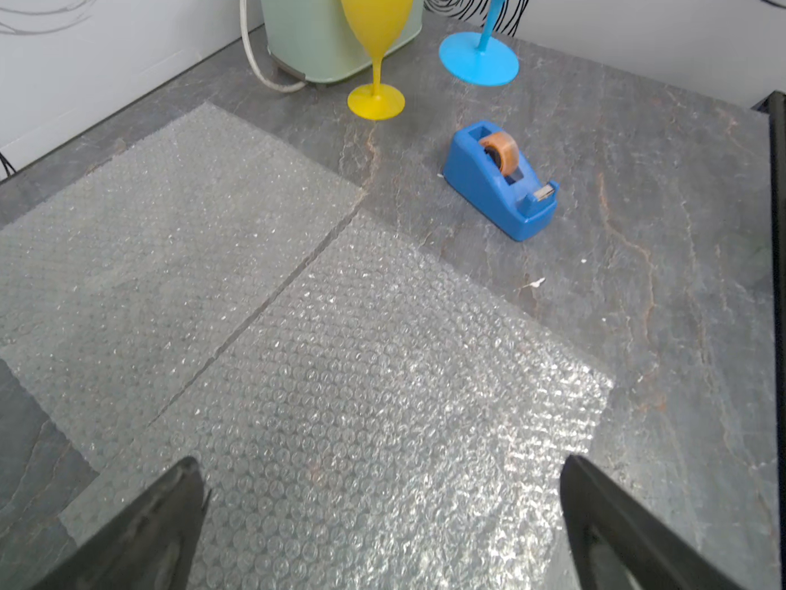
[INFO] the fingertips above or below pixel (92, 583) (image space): above
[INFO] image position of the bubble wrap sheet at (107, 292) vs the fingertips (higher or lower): higher
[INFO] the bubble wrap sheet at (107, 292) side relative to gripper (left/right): left
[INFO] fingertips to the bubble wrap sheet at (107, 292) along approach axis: 8.2 in
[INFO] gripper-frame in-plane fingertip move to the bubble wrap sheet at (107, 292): left: 9.1 in, down: 3.3 in
